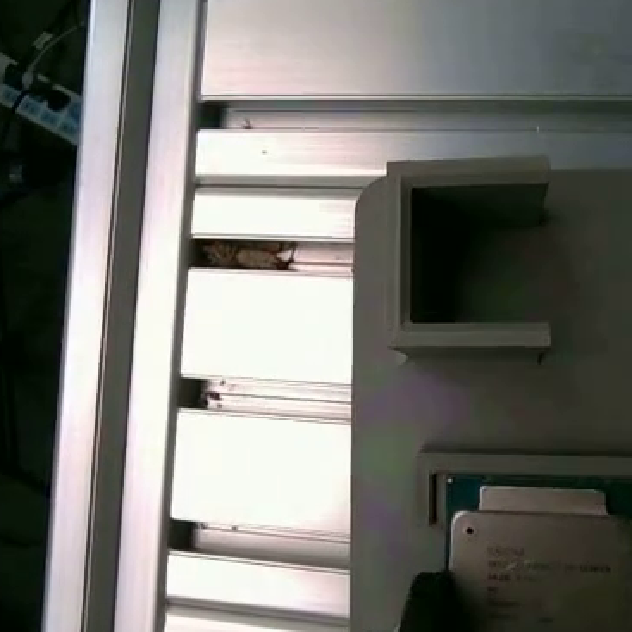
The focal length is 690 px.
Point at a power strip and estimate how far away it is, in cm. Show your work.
Location: (52, 105)
Edges: (22, 117), (44, 78)
Size in pixels = √((44 - 22)² + (117 - 78)²) = 45 px
Actual size ≈ 7.1 cm
Distance = focal length × actual size / size in pixels = 690 × 7.1 / 45 = 108.9 cm
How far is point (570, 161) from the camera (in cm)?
17.8
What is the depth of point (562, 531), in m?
0.15
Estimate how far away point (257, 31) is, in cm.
19.5
